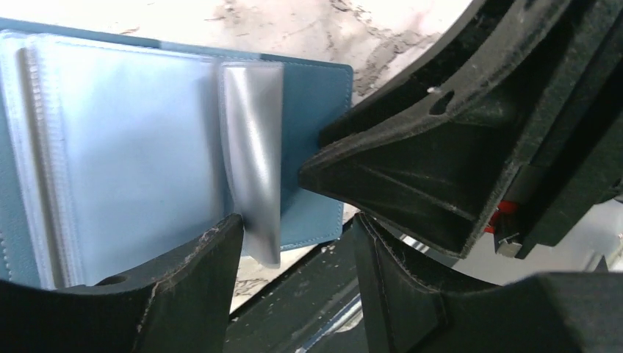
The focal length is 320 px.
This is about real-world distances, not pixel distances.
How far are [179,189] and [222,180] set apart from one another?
19 mm

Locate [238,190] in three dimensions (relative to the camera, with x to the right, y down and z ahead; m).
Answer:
(-0.034, 0.005, 0.142)

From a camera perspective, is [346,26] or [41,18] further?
[346,26]

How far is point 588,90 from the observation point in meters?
0.07

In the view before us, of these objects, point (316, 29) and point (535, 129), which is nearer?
point (535, 129)

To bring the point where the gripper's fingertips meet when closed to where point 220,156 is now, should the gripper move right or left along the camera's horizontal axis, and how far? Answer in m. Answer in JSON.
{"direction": "left", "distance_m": 0.035}

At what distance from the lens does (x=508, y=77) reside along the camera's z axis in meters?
0.08

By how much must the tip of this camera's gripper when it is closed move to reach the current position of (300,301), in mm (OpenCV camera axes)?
(-2, 62, 64)

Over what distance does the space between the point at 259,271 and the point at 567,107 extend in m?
0.16

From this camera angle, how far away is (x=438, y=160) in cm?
11.7

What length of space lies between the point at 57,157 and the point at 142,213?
0.04 metres

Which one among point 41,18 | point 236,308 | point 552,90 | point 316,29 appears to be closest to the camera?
point 552,90

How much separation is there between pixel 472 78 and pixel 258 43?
10.1cm

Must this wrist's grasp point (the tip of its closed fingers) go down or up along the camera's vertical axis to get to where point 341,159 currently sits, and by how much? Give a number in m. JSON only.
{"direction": "up", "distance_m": 0.028}

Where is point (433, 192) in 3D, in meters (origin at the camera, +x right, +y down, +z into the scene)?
(0.046, 0.005, 0.122)

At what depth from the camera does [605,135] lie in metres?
0.08

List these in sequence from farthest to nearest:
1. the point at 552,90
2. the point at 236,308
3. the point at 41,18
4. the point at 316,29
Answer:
the point at 236,308, the point at 316,29, the point at 41,18, the point at 552,90

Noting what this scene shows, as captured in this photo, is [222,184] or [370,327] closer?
[370,327]

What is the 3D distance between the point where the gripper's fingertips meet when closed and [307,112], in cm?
5.7

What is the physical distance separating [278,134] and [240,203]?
3.6cm

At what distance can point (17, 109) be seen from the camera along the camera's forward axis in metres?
0.10

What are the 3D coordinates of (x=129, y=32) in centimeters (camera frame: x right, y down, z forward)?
(-7.1, -5.7, 12.2)

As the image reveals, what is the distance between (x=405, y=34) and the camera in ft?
0.65

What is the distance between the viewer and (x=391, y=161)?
126mm

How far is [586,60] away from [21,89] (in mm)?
159

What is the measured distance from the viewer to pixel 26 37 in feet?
0.33

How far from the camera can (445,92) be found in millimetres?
98
